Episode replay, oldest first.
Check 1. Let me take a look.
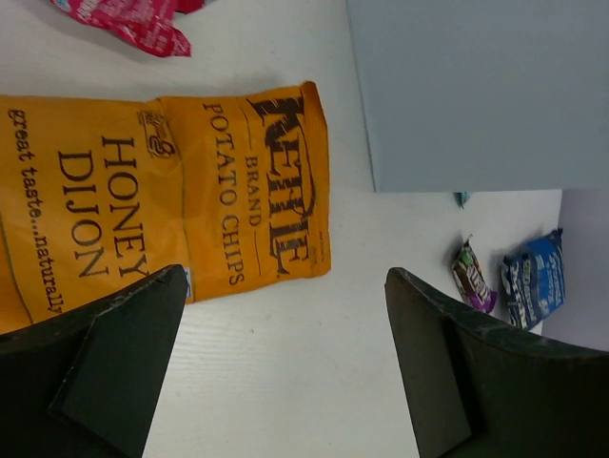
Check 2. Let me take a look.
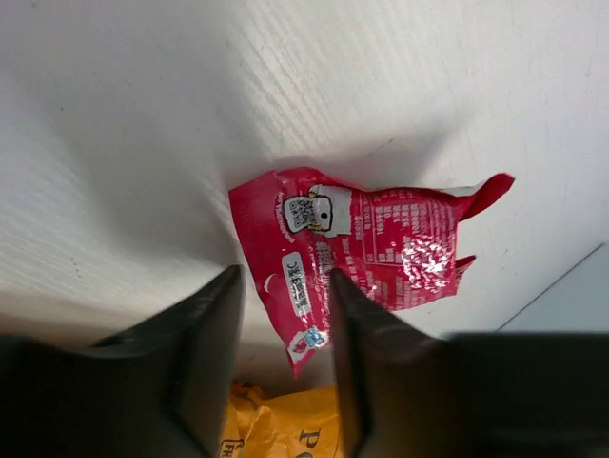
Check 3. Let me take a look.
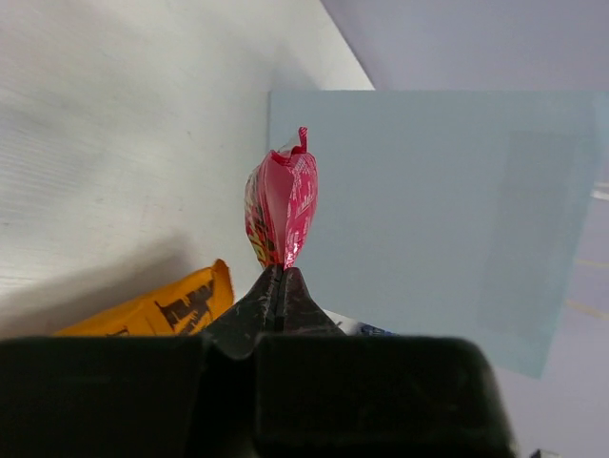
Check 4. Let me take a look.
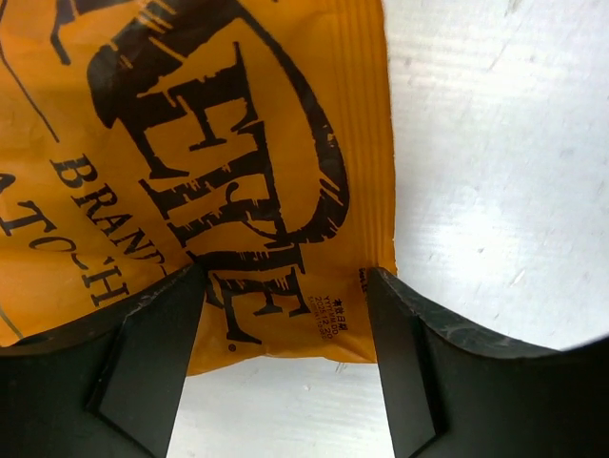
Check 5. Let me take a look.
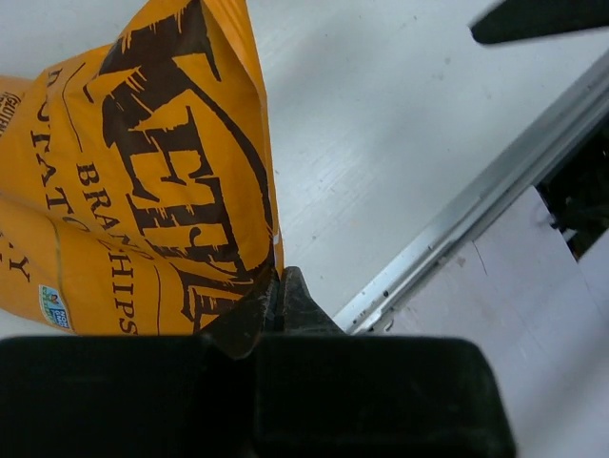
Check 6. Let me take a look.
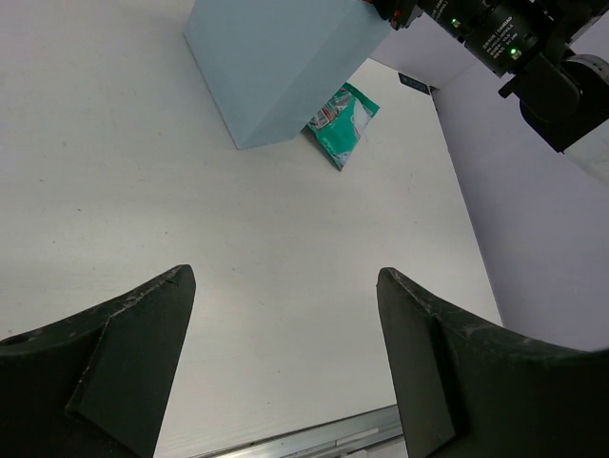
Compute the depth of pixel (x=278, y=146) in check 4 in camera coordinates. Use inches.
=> 5.0 inches
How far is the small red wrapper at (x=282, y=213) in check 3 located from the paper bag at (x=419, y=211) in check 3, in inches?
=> 7.3 inches
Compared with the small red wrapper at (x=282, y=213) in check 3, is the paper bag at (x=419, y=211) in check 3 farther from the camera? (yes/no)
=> yes
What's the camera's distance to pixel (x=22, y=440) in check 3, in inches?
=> 1.1 inches
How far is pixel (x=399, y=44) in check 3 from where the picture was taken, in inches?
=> 18.4 inches
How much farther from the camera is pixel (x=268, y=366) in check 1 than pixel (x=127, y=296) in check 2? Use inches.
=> 8.3 inches
